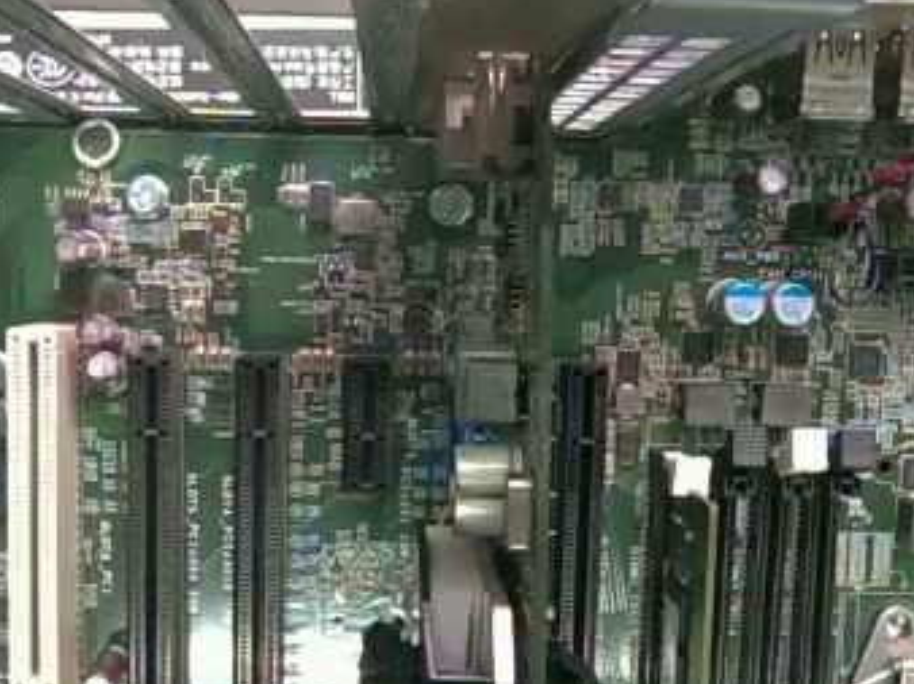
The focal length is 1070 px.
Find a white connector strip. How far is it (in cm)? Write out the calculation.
Location: (39, 347)
Edge pixels: (9, 555), (79, 555)
Size in the image = 79 - 9 = 70 px
Physical size ~ 1.3 cm
Distance from the camera = focal length * physical size / size in the image = 1070 * 1.3 / 70 = 19.9 cm
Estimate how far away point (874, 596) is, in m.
0.21
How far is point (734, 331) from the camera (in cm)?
20.9
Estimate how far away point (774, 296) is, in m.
0.20
